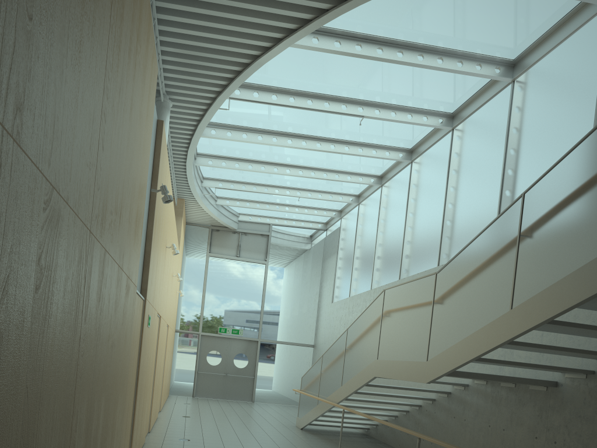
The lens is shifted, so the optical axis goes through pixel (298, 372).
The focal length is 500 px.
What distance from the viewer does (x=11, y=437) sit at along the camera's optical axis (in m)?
1.67

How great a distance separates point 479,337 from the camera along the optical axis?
4569 millimetres

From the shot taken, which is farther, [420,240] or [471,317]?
[420,240]

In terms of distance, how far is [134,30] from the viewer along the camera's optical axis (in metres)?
3.23

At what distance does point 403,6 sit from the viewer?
6.01 m

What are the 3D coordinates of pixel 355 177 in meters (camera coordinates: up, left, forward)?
(4.74, -1.40, 12.03)

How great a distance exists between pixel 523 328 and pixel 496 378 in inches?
66.0

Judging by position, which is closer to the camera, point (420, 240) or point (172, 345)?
point (420, 240)

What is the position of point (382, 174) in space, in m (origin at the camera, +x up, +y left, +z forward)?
(4.78, -2.02, 11.99)

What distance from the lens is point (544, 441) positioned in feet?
19.1

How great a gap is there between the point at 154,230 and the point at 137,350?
4.83 feet

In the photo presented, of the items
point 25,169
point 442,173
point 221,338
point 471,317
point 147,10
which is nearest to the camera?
point 25,169

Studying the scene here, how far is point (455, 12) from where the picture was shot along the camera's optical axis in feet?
20.0

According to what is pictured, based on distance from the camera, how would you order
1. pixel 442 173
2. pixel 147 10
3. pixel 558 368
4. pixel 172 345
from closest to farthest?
1. pixel 147 10
2. pixel 558 368
3. pixel 442 173
4. pixel 172 345

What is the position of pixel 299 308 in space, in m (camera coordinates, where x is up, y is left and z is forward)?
(2.21, -0.05, 17.08)

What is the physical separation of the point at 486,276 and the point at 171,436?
591cm

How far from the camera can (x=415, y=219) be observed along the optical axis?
10058 mm

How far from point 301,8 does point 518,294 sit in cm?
403

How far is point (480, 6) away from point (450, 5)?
0.35 metres

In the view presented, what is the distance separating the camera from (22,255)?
160 cm

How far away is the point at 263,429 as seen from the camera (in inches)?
415

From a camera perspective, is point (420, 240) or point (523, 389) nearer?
point (523, 389)

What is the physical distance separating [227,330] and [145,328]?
1059 cm
